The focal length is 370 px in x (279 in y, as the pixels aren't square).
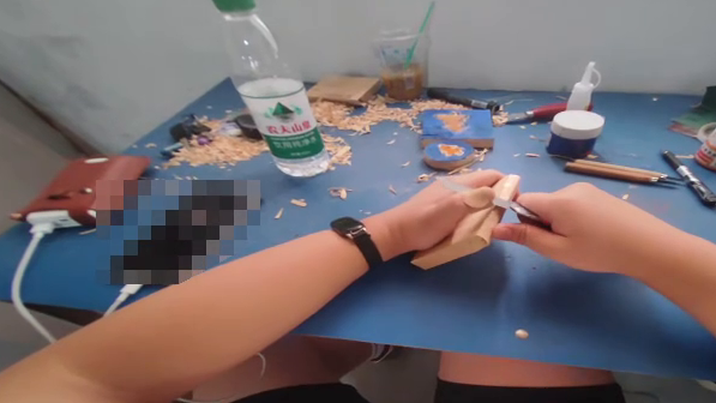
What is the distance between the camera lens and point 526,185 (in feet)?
1.369

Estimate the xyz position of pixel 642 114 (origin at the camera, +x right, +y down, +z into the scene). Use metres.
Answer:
(0.441, -0.185, 0.537)

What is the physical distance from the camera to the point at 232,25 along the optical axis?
0.402m

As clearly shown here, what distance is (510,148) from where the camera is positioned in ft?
1.633

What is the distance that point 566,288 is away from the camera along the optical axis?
0.290m

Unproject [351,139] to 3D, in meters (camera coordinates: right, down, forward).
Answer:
(-0.003, -0.115, 0.582)

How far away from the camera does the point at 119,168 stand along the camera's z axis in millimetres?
553

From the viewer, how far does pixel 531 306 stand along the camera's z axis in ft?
0.923

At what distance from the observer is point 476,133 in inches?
20.11

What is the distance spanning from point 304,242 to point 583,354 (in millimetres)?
250

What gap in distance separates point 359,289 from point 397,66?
1.625ft

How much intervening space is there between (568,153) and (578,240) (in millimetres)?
272

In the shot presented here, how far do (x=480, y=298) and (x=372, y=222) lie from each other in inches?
5.05

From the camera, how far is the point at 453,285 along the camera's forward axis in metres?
0.314

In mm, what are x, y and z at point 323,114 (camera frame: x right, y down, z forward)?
(-44, -176, 659)

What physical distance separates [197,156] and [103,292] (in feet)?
0.897

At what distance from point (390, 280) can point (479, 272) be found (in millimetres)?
83

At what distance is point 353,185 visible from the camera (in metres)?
0.478
